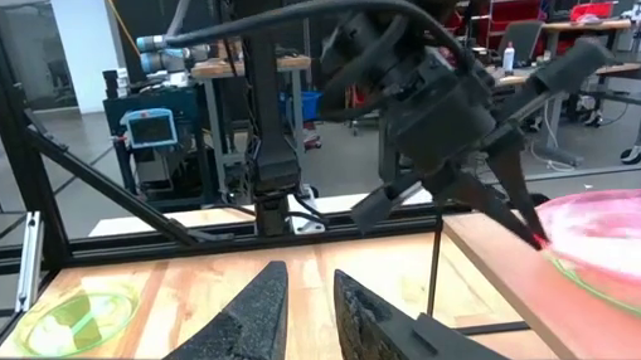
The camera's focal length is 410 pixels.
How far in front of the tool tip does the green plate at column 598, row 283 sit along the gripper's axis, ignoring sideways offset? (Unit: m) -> 0.143 m.
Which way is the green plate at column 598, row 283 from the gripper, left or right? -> Right.
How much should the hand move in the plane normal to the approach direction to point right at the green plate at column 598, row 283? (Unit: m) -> Right: 0.215 m, then down: 0.090 m.
